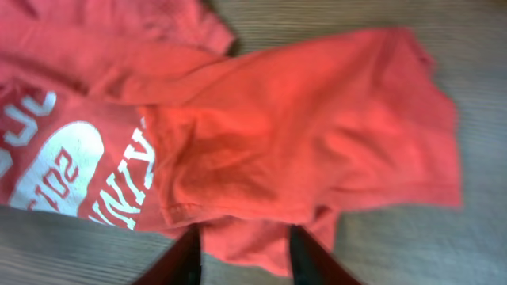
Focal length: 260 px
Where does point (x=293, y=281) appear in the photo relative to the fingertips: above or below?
below
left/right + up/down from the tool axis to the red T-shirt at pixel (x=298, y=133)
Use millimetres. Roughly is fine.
29 right / 9 up
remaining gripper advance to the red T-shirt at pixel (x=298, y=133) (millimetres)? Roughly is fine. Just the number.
78
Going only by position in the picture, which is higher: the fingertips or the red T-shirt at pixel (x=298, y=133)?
the red T-shirt at pixel (x=298, y=133)
